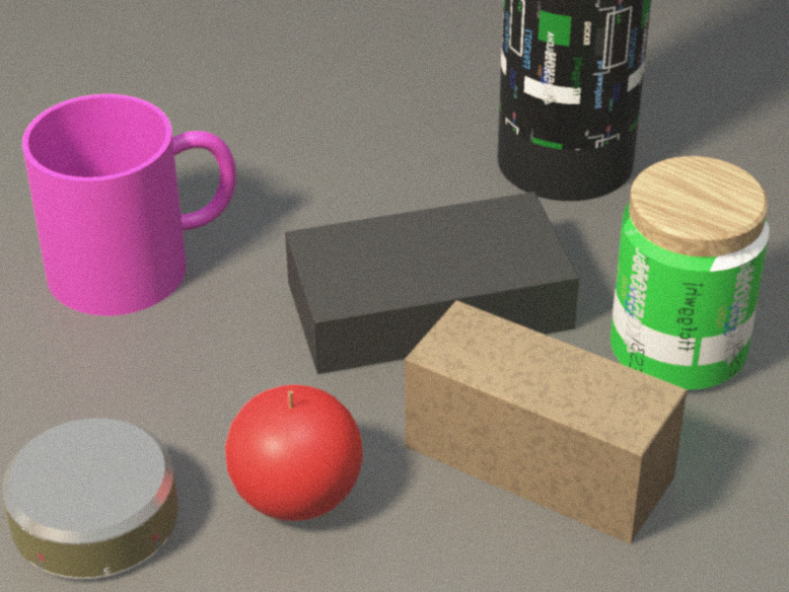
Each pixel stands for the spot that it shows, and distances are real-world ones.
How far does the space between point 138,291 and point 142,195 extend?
6.6cm

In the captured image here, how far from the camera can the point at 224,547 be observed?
0.872 meters

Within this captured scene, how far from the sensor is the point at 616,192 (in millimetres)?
1091

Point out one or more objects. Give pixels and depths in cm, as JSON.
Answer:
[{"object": "jar", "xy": [689, 271], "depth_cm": 89.3}]

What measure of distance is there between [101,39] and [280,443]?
19.09 inches

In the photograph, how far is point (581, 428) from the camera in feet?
2.763

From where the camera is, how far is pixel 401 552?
34.19 inches

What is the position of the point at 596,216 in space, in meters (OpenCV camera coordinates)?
(0.125, -0.049, 1.073)

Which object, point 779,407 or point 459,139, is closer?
point 779,407

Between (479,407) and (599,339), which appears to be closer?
(479,407)

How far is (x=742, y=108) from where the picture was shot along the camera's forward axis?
1.160 m

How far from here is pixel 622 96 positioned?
1.044m

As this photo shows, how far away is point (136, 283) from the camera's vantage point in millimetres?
995

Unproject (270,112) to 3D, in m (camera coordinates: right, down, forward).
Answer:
(-0.083, -0.122, 1.159)

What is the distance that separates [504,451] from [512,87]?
270 millimetres

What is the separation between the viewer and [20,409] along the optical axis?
0.947 metres

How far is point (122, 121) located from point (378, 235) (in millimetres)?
164
